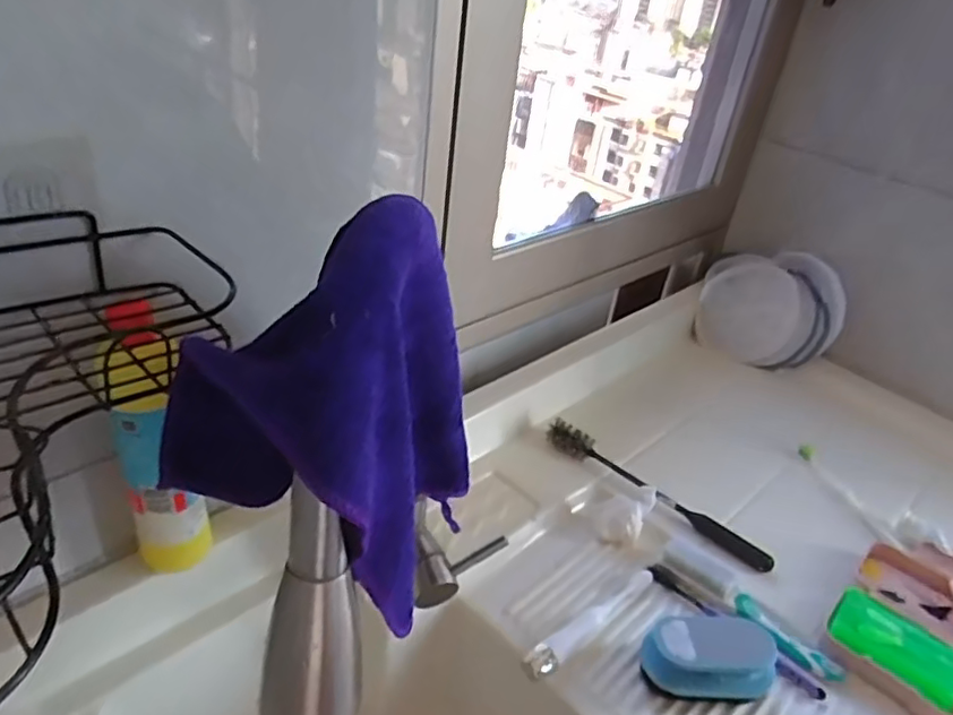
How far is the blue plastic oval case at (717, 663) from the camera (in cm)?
58.6
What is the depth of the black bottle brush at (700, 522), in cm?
76.5
